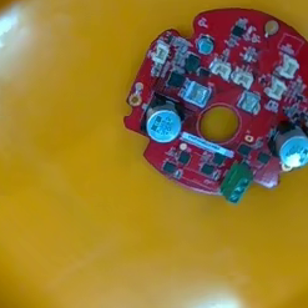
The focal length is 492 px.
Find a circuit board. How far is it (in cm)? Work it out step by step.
Position in the image: (222, 107)
Edge pixels: (188, 186), (272, 17)
Size in the image = sqrt((272 - 188)^2 + (186 - 17)^2) = 189 px
Physical size: about 8.9 cm
Distance from the camera = focal length * physical size / size in the image = 492 * 8.9 / 189 = 23.2 cm
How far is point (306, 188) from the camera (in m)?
0.258
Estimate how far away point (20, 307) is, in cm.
27.5
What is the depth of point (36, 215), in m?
0.256
